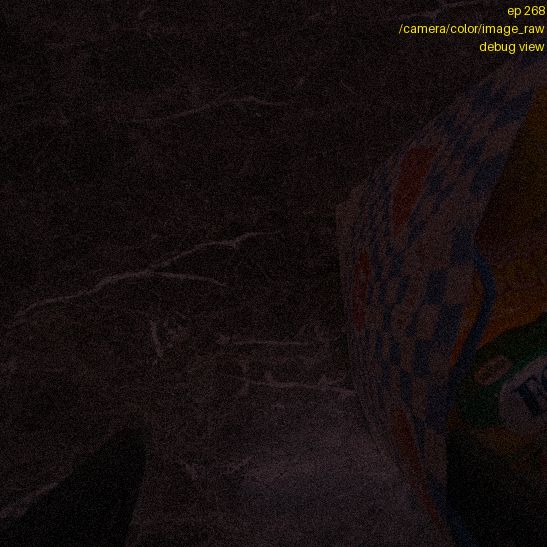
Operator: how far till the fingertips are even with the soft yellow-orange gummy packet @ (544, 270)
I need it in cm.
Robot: 10.3 centimeters
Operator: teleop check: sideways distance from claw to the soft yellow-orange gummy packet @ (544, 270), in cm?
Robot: 15.5 centimeters right
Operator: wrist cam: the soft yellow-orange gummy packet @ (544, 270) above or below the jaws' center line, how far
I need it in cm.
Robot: 0.6 centimeters up
